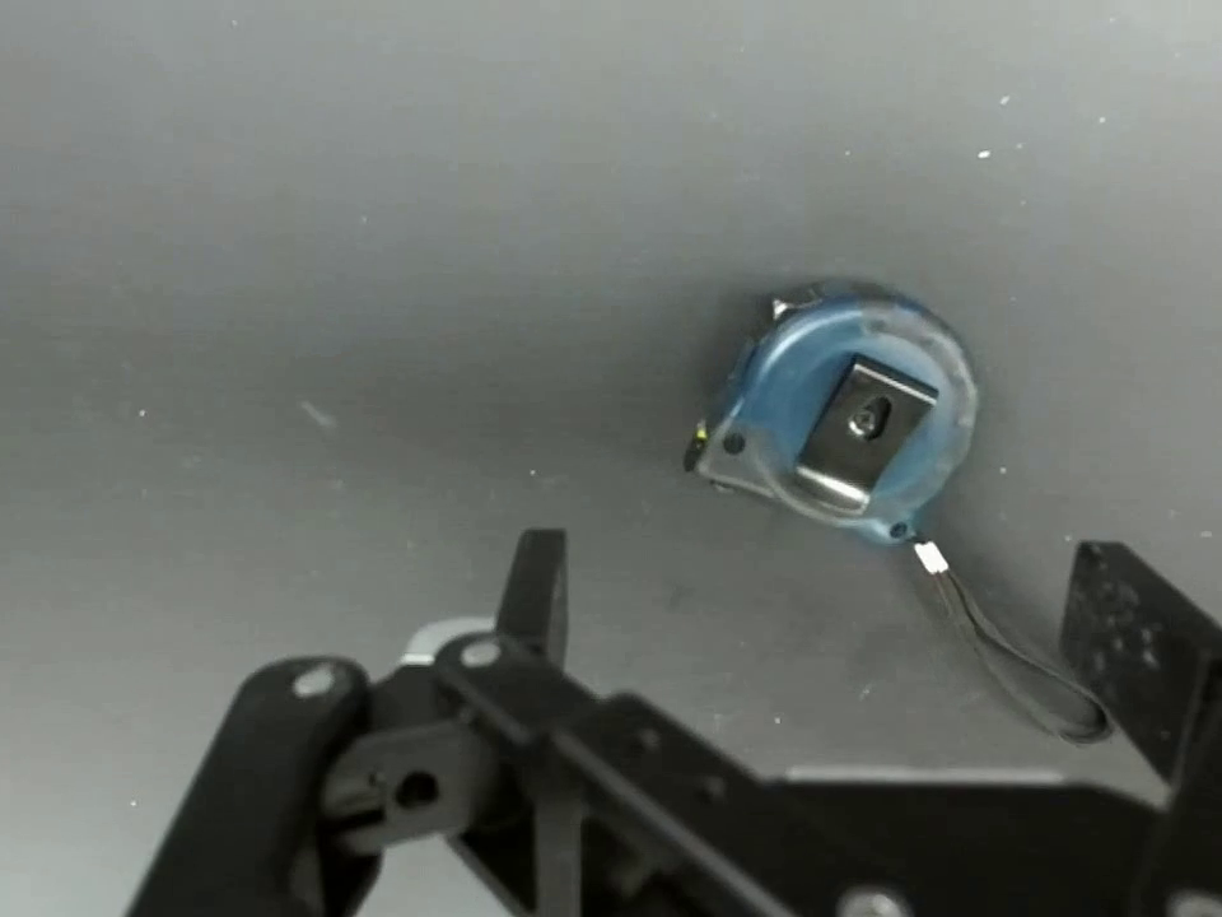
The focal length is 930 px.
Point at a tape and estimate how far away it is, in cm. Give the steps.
Pixel: (801, 383)
Edges: (737, 362), (969, 448)
Size in the image = sqrt((969 - 737)^2 + (448 - 362)^2) = 247 px
Actual size ≈ 6.1 cm
Distance = focal length * actual size / size in the image = 930 * 6.1 / 247 = 23.0 cm
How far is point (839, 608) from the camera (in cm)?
28.1
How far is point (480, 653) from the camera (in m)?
0.114
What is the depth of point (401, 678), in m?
0.118
